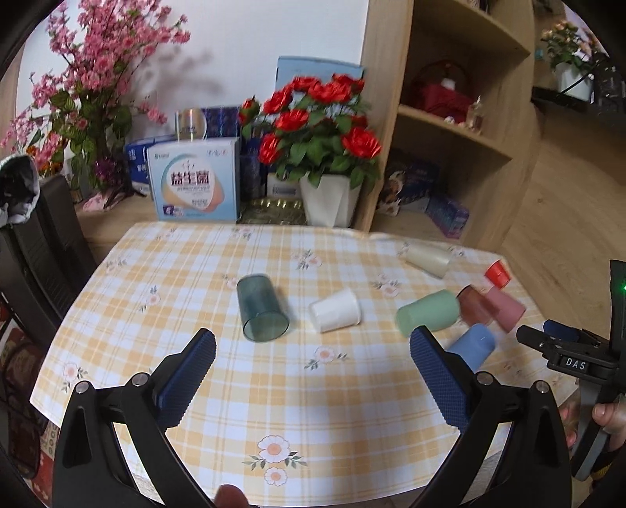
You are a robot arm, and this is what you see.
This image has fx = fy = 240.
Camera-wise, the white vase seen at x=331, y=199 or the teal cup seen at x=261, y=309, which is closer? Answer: teal cup
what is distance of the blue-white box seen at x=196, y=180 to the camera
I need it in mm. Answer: 588
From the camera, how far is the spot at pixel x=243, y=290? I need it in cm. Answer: 36
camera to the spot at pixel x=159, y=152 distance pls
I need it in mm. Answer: 520
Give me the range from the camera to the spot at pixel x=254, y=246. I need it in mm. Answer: 547
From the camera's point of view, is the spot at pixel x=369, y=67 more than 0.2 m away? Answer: Yes
